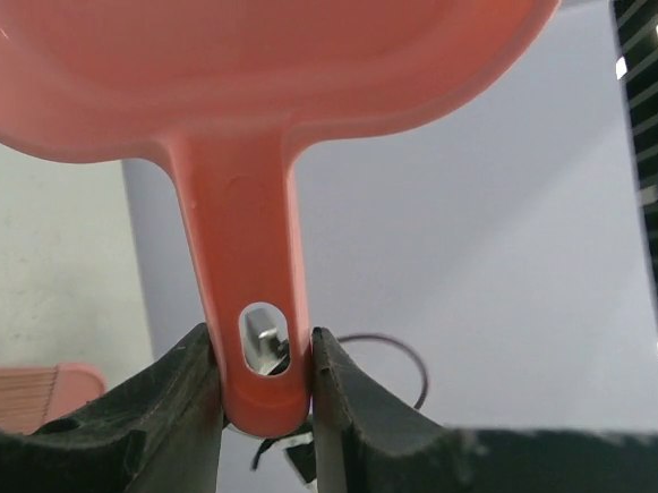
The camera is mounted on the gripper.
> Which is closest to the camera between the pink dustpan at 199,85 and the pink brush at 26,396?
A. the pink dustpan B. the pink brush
A
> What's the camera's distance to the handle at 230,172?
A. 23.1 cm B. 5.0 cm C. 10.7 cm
C
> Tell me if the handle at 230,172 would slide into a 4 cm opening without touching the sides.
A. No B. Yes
B
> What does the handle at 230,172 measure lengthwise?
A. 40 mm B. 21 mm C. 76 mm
C
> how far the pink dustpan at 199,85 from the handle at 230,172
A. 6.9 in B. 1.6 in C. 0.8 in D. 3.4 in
C
